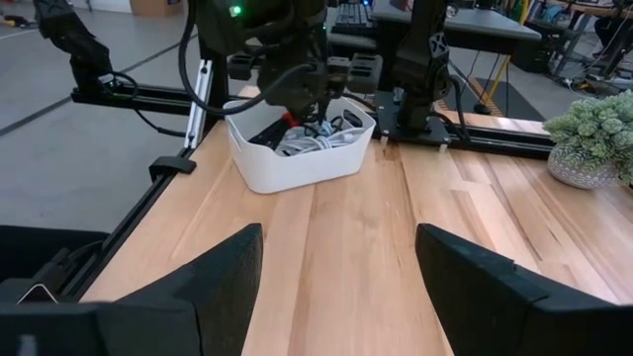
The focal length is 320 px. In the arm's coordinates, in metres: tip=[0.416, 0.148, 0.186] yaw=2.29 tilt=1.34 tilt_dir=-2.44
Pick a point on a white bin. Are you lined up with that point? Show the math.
White bin: at (296, 162)
Going straight down, the gripper lands: below the image
Offset right in the image ≈ -0.023 m
Offset up in the image ≈ 0.282 m
Image right, in the arm's axes = (cos(yaw), sin(yaw)) = (cos(2.29), sin(2.29)) = (-0.659, 0.752)
Image up, in the arm's axes = (-sin(yaw), cos(yaw)) = (-0.752, -0.659)
Move = offset right × image right + offset up × image up = -0.023 × (-0.659, 0.752) + 0.282 × (-0.752, -0.659) = (-0.197, -0.203) m
New position = tip + move = (0.416, 0.148) + (-0.197, -0.203) = (0.219, -0.055) m
Length of the move = √((-0.197)² + (-0.203)²) = 0.283 m
Lined up (within 0.02 m)? 0.283 ≥ 0.02, so no
